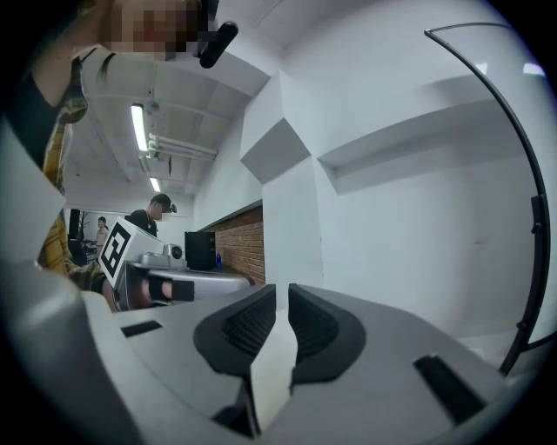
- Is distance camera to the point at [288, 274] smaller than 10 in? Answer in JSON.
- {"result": false}
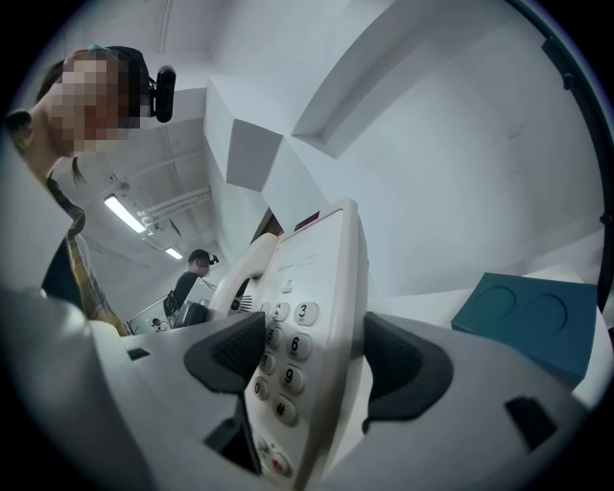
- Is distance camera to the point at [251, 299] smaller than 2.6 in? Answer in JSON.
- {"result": false}
